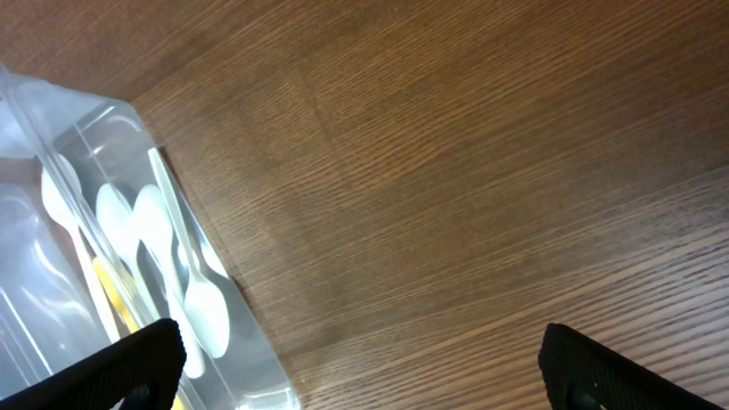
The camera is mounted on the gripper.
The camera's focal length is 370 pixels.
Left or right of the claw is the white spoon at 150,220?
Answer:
left
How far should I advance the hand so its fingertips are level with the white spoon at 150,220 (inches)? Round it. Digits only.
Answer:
7
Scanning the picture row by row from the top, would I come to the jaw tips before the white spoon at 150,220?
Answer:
no
